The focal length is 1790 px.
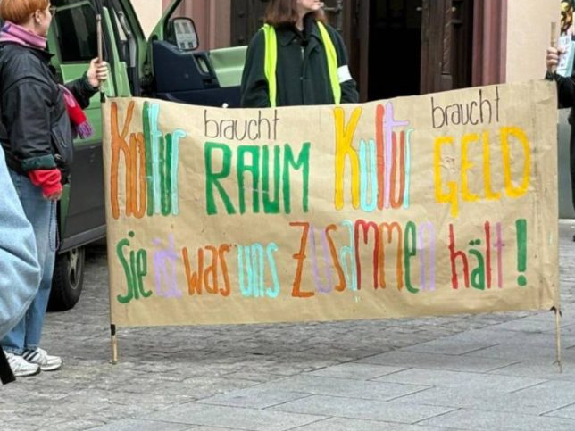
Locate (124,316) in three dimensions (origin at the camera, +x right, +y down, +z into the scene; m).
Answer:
(-0.74, 0.46, 8.08)

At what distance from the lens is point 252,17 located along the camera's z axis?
1607cm

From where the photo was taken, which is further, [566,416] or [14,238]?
[566,416]

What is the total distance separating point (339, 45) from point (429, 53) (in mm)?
6107

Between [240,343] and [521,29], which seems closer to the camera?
[240,343]

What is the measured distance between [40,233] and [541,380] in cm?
223

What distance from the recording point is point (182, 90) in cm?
1137

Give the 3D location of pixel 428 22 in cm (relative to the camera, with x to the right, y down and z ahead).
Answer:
(119, -163, 1504)

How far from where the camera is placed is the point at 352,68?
54.3 ft

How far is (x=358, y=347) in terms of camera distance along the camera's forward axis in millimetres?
8431

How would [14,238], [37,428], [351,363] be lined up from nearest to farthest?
[14,238] < [37,428] < [351,363]

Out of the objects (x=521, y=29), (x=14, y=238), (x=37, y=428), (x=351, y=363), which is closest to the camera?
(x=14, y=238)

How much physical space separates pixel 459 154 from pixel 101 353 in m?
1.90

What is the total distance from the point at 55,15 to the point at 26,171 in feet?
6.92

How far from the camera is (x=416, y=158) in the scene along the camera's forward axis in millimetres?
8050

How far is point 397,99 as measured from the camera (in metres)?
7.99

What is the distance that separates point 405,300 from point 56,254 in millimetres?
2028

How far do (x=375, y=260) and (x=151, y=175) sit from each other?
1.08 m

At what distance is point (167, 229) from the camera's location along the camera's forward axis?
8106 mm

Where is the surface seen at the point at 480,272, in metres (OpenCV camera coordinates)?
(0.87, 0.26, 8.02)

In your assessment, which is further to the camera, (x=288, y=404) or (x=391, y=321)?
(x=391, y=321)

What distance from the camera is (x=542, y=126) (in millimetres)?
7952

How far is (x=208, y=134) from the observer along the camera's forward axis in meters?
8.09
